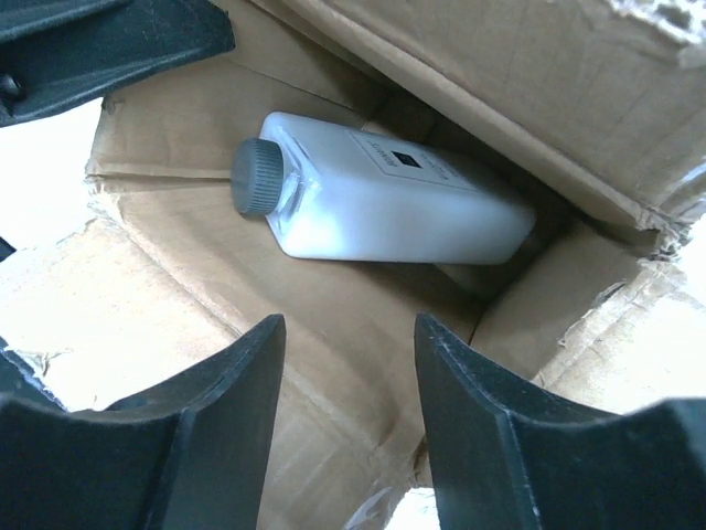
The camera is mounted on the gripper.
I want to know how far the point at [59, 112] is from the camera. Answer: ~137 mm
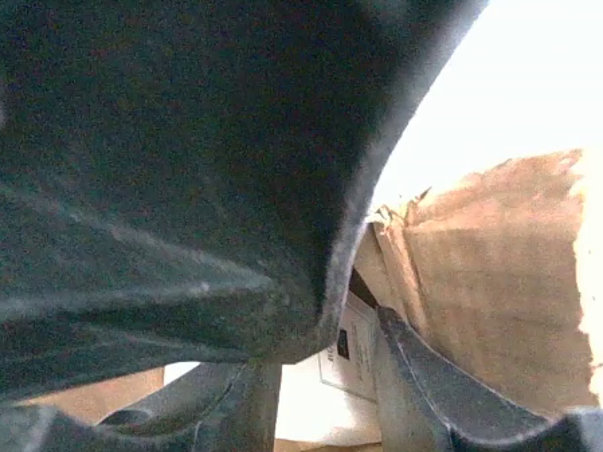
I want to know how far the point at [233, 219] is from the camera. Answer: ~63 mm
